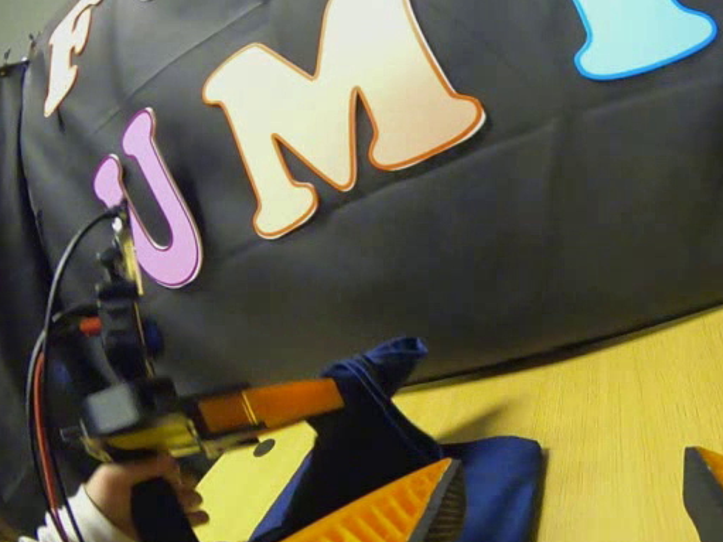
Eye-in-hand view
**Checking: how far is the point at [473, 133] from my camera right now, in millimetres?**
522 mm from the camera.

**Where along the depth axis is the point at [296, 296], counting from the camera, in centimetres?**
Estimated at 74.9 cm.

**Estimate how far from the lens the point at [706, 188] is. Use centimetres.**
Depth: 41.5 cm.

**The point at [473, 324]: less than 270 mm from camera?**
No

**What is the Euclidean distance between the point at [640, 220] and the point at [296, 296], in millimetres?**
They're about 536 mm apart.

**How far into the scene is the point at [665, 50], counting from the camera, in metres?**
Its depth is about 0.373 m.

